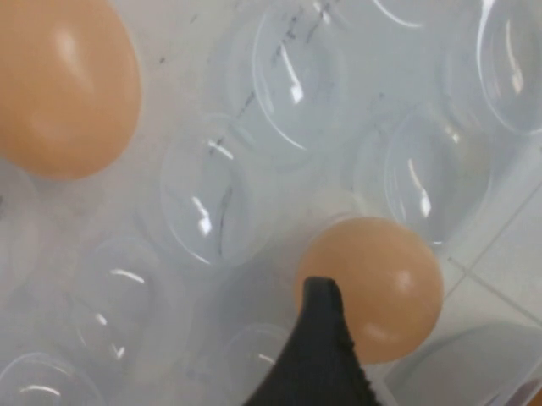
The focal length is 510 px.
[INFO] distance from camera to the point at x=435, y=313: 14.1 centimetres
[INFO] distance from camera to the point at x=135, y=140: 15.9 centimetres
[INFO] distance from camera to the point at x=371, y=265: 13.7 centimetres
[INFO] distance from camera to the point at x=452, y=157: 17.0 centimetres
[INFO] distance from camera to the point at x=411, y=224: 17.3 centimetres
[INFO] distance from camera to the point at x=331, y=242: 14.7 centimetres
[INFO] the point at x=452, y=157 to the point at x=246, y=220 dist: 7.0 centimetres
